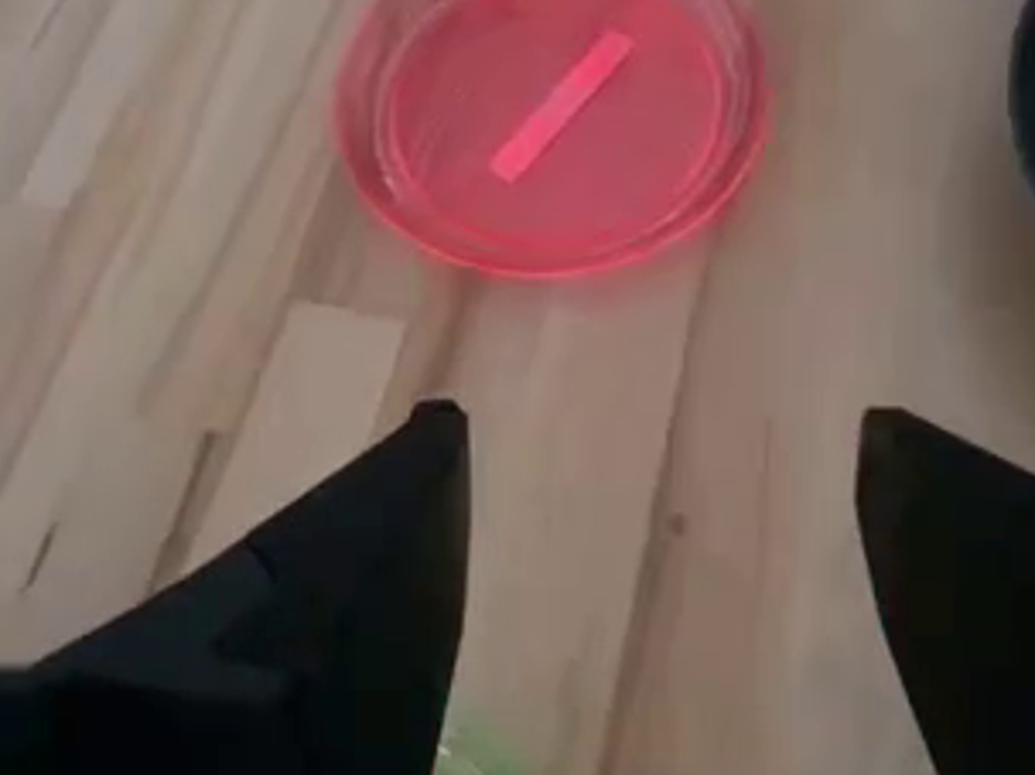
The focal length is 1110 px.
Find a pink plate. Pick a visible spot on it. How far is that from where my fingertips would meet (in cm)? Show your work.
Where the fingertips would meet: at (684, 471), depth ~ 11.0 cm
Pink plate: at (548, 100), depth ~ 40.5 cm
Ahead = object depth - fingertip depth = 40.5 - 11.0 = 29.5 cm
Right of the fingertips ~ -2.3 cm
Down from the fingertips ~ -8.4 cm
Straight-line distance = sqrt(ahead**2 + right**2 + down**2) = sqrt(29.5**2 + (-2.3)**2 + (-8.4)**2) = 30.8 cm
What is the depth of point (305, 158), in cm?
40.0
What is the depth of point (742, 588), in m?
0.327
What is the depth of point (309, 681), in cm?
5.8
